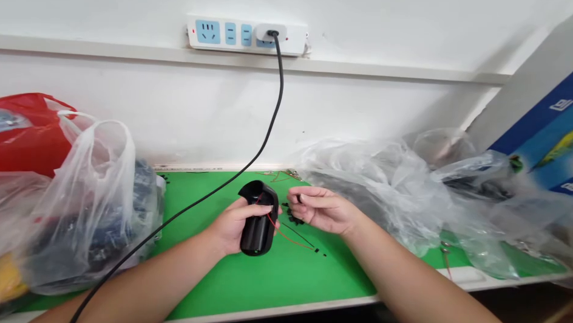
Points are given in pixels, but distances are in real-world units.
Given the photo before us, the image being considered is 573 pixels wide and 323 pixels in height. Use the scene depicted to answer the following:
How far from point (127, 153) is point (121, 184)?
50mm

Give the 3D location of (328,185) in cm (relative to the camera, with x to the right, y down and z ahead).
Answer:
(10.3, 8.3, 49.9)

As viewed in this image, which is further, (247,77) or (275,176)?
(275,176)

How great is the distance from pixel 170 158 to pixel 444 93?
70.5cm

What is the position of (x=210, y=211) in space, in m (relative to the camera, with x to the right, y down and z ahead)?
(-0.161, 0.141, 0.385)

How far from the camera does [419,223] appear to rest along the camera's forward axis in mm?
330

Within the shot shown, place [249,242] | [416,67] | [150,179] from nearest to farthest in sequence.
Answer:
[249,242] < [150,179] < [416,67]

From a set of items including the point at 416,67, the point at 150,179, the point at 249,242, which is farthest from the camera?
the point at 416,67

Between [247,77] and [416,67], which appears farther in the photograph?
[416,67]

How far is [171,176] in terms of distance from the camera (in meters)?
0.47

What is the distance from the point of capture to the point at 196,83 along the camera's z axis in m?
0.36

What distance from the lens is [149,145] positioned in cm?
44.3

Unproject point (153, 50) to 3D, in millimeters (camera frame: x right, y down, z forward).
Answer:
(-217, -240, 295)

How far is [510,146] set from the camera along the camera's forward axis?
46.3 centimetres

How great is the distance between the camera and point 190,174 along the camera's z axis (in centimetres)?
48.9

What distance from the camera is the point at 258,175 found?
0.53 metres

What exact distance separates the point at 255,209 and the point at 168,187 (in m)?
0.28

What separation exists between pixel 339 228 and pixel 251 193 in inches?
6.35

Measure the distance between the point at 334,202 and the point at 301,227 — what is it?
4.76 inches

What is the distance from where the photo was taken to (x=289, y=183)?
50.2 cm

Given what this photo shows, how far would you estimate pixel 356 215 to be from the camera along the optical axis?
0.32 m

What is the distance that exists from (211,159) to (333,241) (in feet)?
1.23
